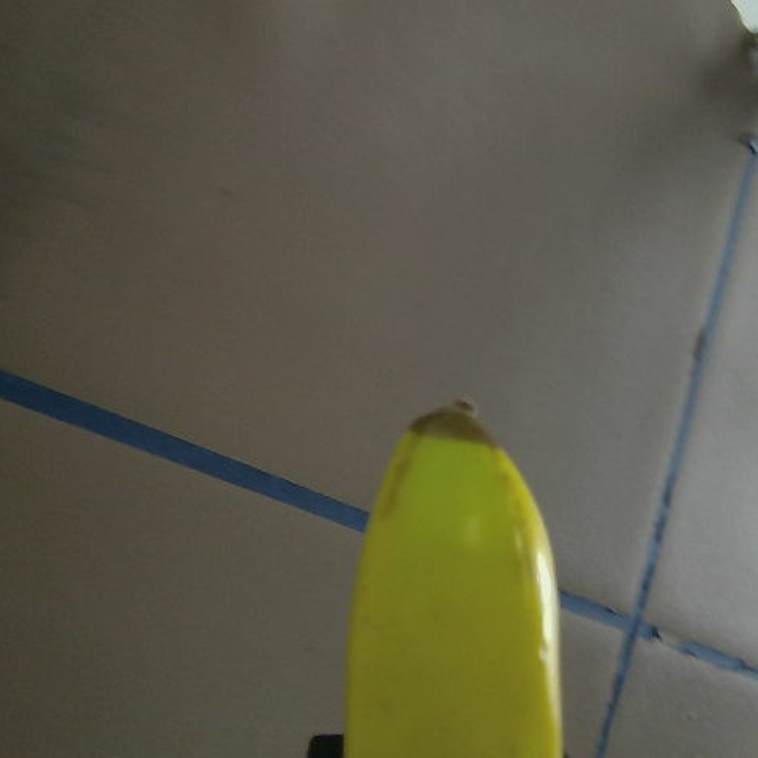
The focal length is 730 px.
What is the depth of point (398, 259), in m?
0.371
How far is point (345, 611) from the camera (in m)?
0.360
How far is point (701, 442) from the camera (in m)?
0.510
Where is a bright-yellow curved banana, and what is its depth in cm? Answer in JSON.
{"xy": [455, 608], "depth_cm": 10.8}
